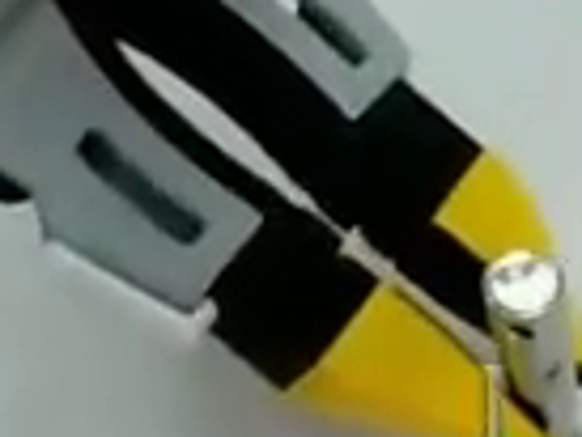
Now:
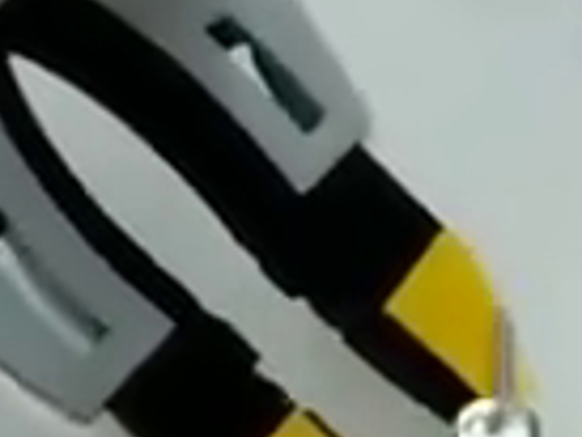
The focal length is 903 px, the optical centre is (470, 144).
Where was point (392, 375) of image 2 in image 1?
[402, 264]
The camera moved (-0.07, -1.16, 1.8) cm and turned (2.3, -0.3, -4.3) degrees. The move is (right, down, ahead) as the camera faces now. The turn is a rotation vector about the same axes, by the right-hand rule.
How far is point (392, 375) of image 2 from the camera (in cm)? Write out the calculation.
In image 1: (402, 264)
Lens distortion: too large to triangulate
Depth ≈ 15.6 cm
